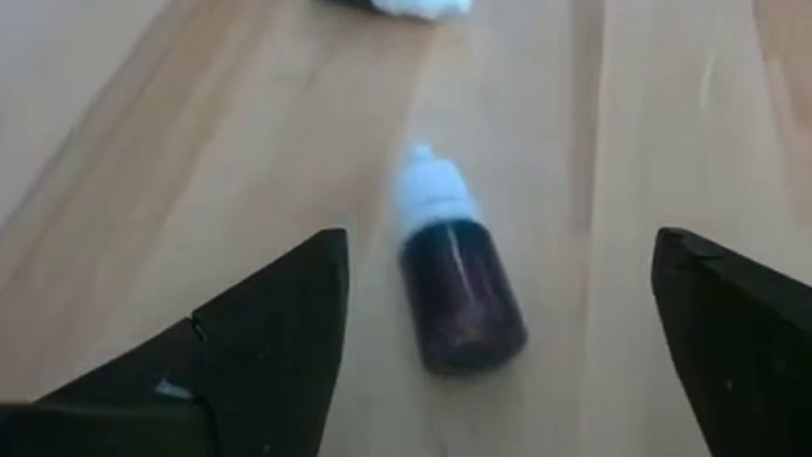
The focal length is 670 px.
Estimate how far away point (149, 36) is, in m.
0.18
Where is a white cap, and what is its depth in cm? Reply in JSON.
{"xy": [436, 199], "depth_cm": 13.0}
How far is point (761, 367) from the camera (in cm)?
8.3
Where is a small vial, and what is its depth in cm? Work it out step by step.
Pixel: (459, 290)
Opposite edges: (401, 269), (495, 247)
Size in the image = sqrt((495 - 401)^2 + (269 - 247)^2) = 97 px
Actual size: about 1.8 cm
Depth = focal length * actual size / size in the image = 670 * 1.8 / 97 = 12.4 cm
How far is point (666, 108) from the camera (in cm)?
17.0
